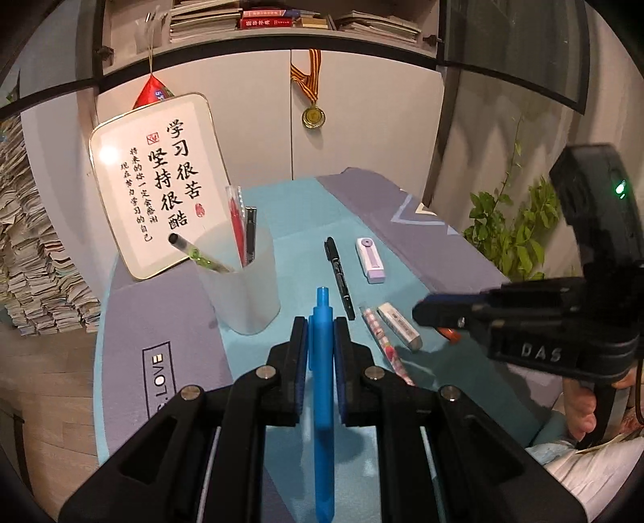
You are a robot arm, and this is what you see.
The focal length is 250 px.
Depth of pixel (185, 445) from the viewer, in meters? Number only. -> 0.042
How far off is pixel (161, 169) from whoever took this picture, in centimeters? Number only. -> 27.3
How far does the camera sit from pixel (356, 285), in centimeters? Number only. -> 30.4
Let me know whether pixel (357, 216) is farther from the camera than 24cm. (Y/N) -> Y
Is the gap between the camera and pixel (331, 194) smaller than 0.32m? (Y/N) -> N
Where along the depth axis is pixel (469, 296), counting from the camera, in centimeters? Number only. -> 13.9
